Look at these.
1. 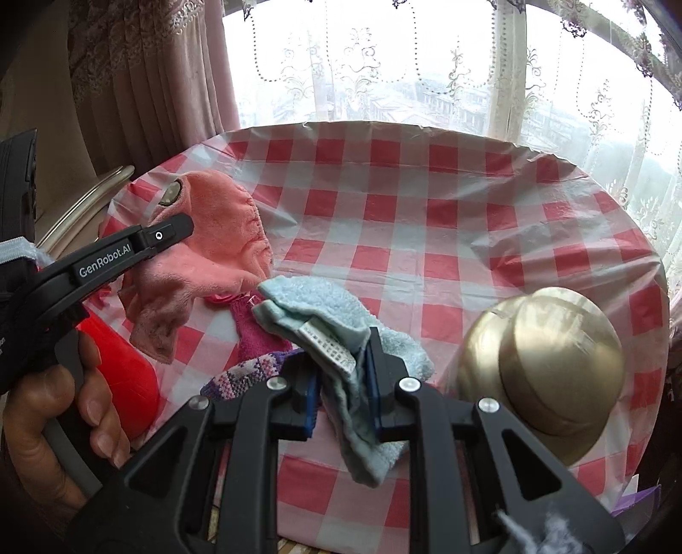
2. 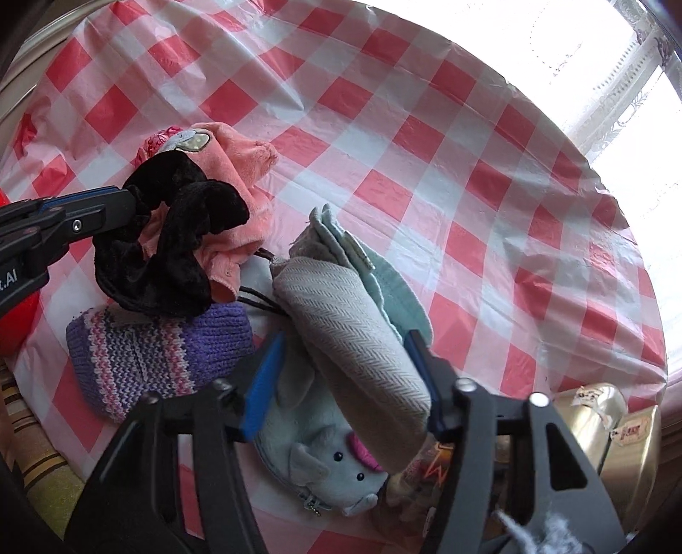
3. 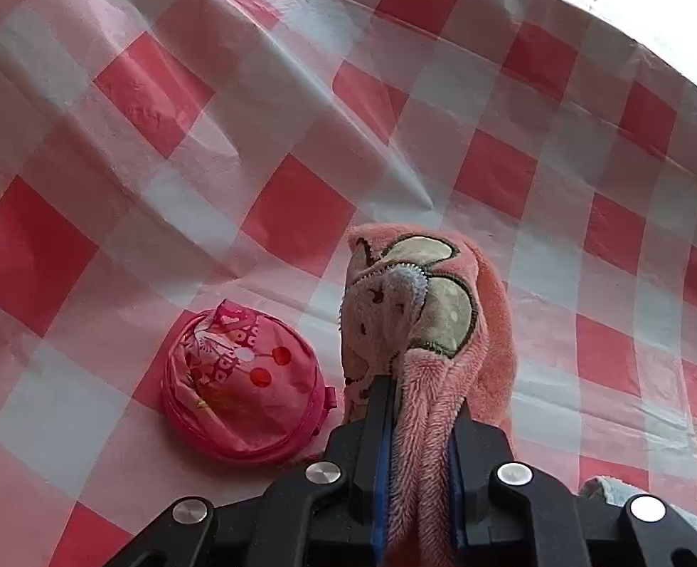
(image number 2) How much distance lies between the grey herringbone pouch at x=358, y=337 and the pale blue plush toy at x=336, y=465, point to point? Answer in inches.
3.5
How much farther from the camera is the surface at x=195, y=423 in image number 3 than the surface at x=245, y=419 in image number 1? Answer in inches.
4.1
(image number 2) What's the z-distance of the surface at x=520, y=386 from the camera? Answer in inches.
8.3
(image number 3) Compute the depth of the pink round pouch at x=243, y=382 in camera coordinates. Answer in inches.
6.8
